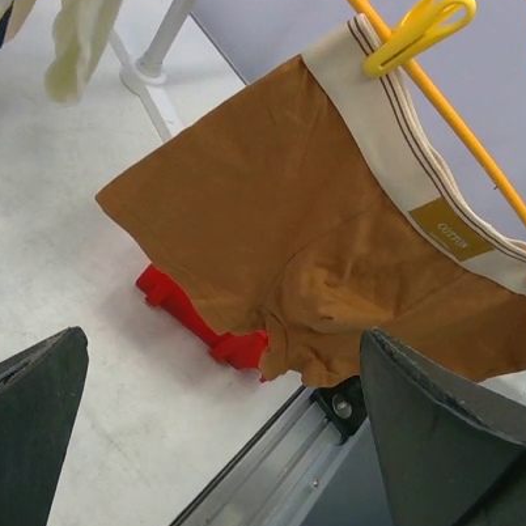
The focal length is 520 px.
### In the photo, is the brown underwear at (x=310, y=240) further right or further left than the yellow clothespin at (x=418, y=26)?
left

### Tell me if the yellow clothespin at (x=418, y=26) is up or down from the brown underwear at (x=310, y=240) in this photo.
up

